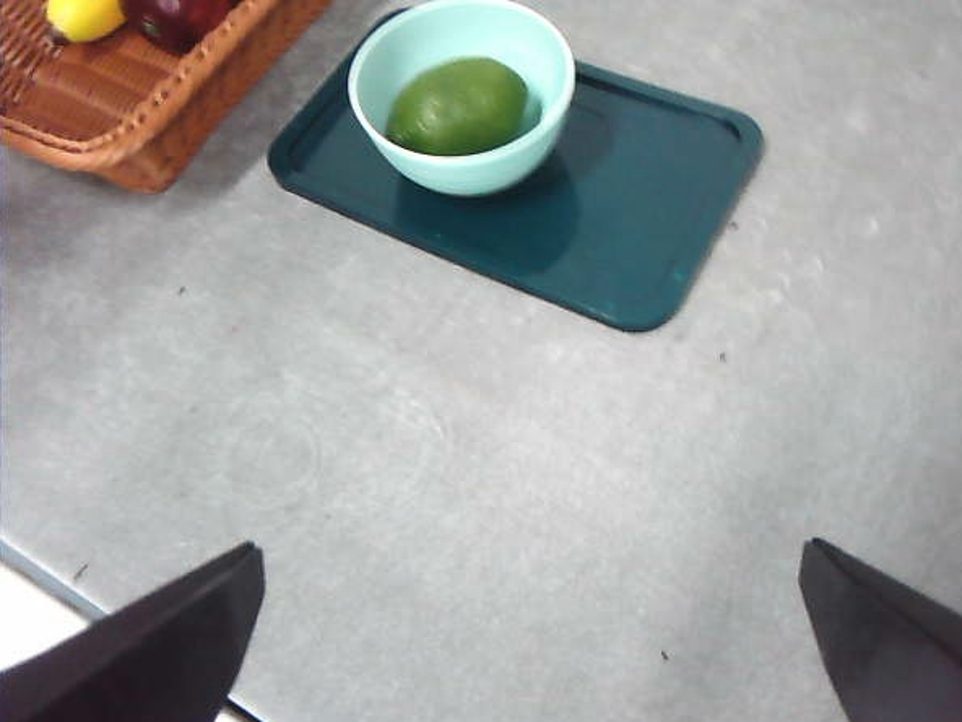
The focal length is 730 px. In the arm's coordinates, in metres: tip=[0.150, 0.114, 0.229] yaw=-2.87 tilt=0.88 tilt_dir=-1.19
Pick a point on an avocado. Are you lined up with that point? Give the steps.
Avocado: at (460, 104)
Spot straight below the gripper: (593, 702)
Gap right in the picture: about -0.058 m
Gap up in the picture: about 0.281 m
Picture right, in the arm's axes = (cos(yaw), sin(yaw)) = (cos(-2.87), sin(-2.87)) = (-0.963, -0.268)
Picture up, in the arm's axes = (-sin(yaw), cos(yaw)) = (0.268, -0.963)
Move = gap right * picture right + gap up * picture up = -0.058 * (-0.963, -0.268) + 0.281 * (0.268, -0.963) = (0.131, -0.255) m
New position = tip + move = (0.150, 0.114) + (0.131, -0.255) = (0.281, -0.141) m
Length of the move = sqrt(0.131^2 + (-0.255)^2) = 0.287 m
Lined up (within 0.02 m)? 0.287 >= 0.02, so no
